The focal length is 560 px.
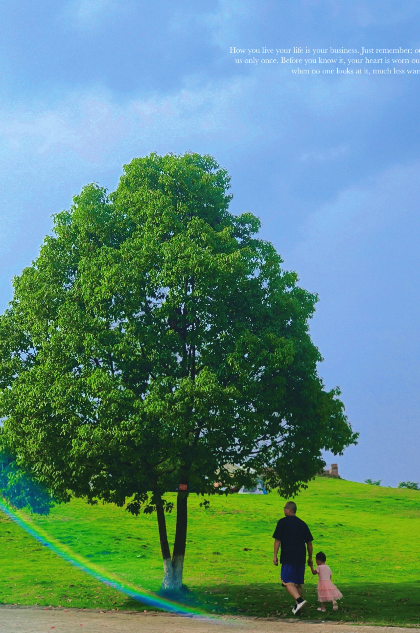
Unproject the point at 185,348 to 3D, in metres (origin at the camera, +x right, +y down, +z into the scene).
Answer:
(-0.84, 1.09, 19.33)

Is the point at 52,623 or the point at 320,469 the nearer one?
the point at 52,623

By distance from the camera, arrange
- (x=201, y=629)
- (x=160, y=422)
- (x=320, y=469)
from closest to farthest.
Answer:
(x=201, y=629) → (x=160, y=422) → (x=320, y=469)

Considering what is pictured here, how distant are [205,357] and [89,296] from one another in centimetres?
422

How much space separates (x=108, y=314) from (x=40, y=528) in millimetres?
21623

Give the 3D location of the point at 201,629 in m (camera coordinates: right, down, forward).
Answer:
(-0.20, 7.17, 12.88)

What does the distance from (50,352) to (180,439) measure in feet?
17.0

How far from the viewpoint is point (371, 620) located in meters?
14.3

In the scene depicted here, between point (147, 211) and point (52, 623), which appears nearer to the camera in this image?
point (52, 623)

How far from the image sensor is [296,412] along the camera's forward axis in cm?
1914

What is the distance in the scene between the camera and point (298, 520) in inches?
502

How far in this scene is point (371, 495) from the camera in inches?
2212

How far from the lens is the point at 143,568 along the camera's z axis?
26266mm

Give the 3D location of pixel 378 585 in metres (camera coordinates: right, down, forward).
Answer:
(6.85, 10.96, 22.91)

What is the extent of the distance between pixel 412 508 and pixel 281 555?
145 feet

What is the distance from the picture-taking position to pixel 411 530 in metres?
41.7

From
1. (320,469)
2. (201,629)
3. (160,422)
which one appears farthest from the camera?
(320,469)

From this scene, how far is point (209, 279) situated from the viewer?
17.6 meters

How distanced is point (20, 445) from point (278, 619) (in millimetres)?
9472

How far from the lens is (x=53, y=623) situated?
46.5 feet

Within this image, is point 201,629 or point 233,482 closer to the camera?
point 201,629

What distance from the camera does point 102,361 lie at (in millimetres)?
18734

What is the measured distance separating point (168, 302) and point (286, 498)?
25.4 ft
